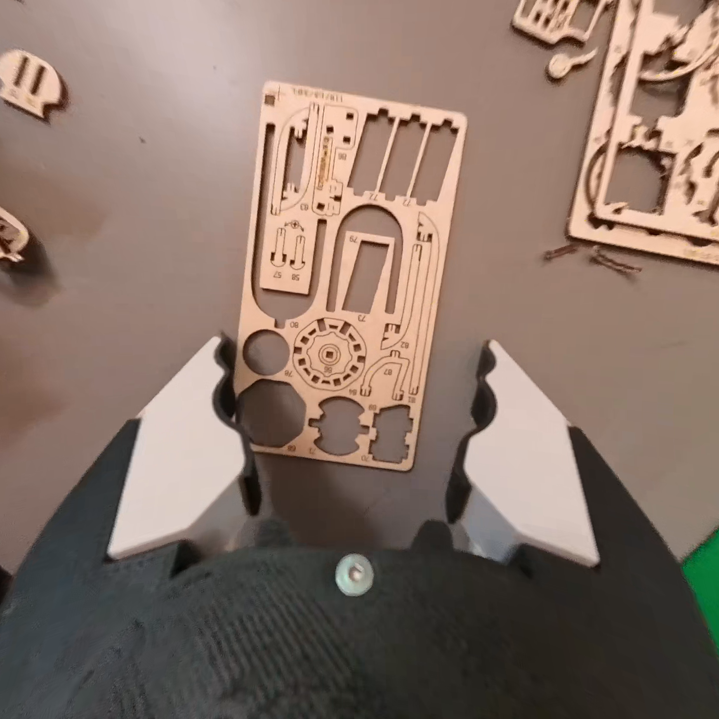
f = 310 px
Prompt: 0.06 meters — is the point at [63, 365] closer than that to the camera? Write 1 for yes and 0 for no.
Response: 0

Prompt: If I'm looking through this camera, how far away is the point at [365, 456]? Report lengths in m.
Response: Approx. 0.153 meters

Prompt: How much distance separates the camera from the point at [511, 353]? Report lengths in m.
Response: Approx. 0.152 meters

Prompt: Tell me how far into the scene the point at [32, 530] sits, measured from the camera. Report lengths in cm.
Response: Approx. 15.4 centimeters

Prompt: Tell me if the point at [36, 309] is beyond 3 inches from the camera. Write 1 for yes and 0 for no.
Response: 1

